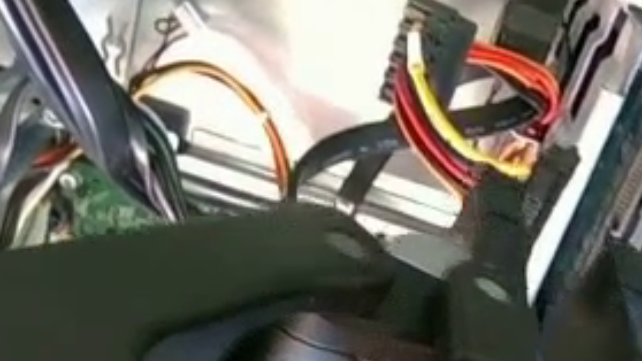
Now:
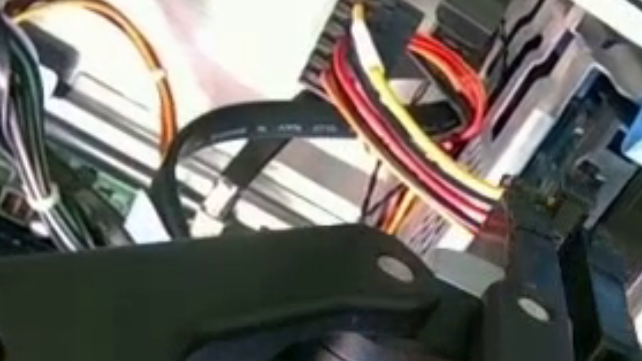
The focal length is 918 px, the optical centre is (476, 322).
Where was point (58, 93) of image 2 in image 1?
[181, 150]
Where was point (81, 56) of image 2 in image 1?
[192, 113]
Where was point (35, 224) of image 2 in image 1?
hidden
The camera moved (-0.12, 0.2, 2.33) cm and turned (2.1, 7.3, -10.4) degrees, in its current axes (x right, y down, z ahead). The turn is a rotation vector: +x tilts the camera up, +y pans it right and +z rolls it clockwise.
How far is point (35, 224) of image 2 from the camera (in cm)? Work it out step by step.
Match in image 1: hidden, so can't triangulate
Estimated depth ≈ 29.8 cm
